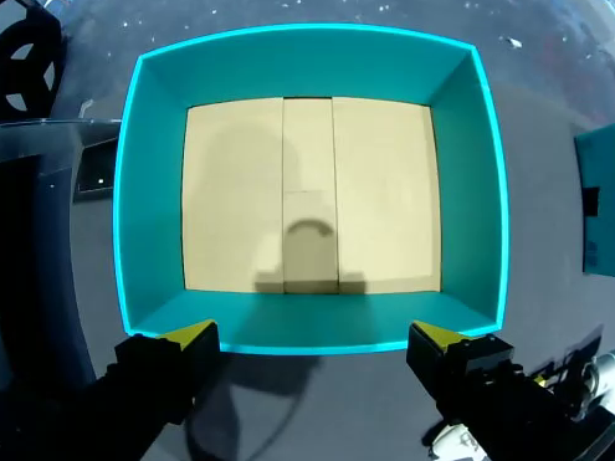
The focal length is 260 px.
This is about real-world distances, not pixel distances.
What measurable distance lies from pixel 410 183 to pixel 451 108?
116 millimetres

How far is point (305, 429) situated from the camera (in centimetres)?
34.1

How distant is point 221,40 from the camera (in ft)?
0.669

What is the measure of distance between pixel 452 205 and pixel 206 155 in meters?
0.331

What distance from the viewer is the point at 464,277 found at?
26.7 cm

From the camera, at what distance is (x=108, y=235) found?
1.139ft

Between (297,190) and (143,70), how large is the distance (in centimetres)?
24.6

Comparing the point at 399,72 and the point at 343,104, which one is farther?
the point at 343,104

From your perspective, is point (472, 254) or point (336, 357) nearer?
point (472, 254)

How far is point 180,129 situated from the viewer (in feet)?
1.064

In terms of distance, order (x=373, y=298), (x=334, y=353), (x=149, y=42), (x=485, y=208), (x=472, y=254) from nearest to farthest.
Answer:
(x=334, y=353)
(x=485, y=208)
(x=472, y=254)
(x=373, y=298)
(x=149, y=42)

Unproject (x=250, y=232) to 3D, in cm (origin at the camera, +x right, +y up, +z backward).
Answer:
(-7.4, -0.3, -33.5)

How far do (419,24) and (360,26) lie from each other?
24.6cm

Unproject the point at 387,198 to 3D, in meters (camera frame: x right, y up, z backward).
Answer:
(0.103, 0.042, -0.330)

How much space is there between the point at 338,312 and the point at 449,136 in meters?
0.254

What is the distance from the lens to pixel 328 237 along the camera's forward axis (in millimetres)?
333

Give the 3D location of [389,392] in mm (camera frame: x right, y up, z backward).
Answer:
(122, -250, -336)

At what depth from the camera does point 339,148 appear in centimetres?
33.0

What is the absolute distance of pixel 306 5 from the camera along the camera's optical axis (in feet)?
1.070

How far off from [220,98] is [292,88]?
0.338 feet

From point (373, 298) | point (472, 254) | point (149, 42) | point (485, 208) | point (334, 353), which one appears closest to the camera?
point (334, 353)

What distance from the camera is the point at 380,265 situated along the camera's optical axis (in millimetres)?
331

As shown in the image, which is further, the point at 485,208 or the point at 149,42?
the point at 149,42
